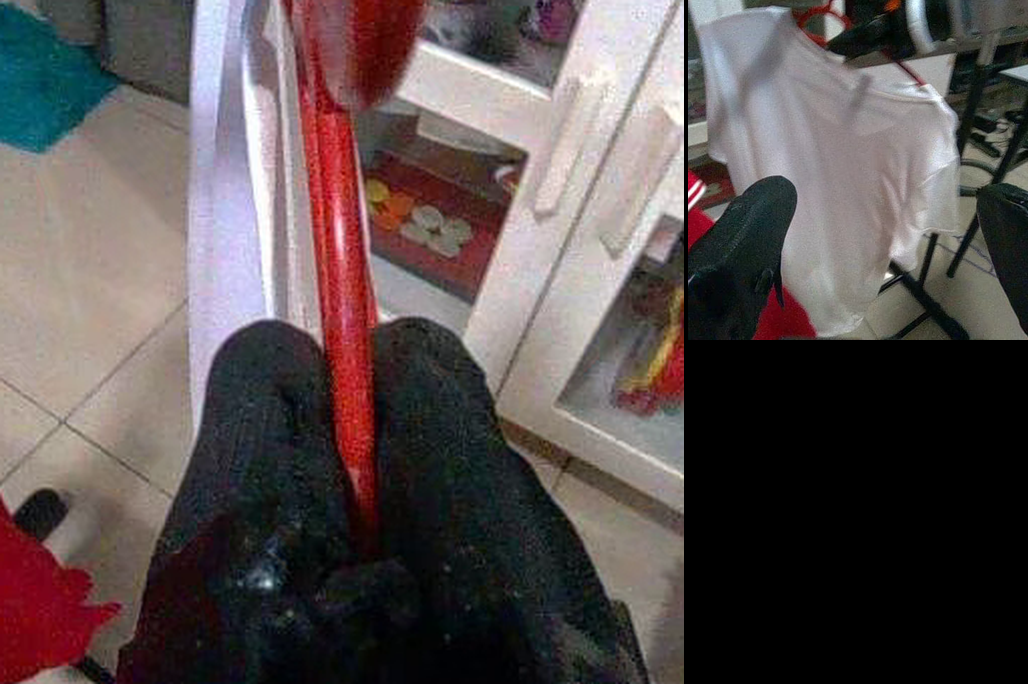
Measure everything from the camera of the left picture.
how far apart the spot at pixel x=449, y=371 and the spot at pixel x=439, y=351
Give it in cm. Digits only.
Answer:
0.4
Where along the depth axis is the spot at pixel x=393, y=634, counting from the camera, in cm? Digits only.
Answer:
6.3
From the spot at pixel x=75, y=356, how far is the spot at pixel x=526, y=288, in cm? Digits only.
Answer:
57.7
